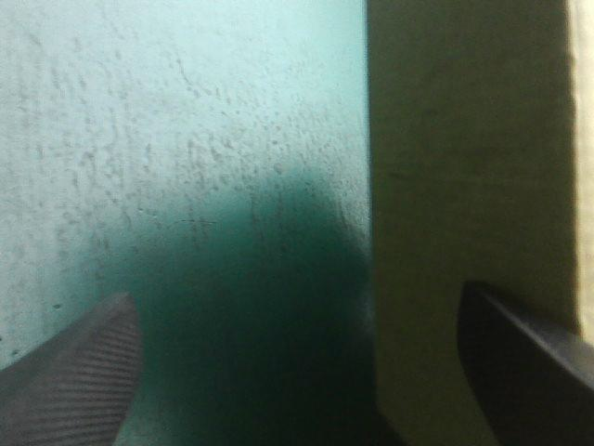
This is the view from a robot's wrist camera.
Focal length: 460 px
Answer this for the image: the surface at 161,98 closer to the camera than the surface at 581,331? No.
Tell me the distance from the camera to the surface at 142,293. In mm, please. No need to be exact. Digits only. 266
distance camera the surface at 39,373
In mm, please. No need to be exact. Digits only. 80
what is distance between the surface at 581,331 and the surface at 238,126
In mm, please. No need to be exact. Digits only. 289
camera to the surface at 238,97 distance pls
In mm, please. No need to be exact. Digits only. 363
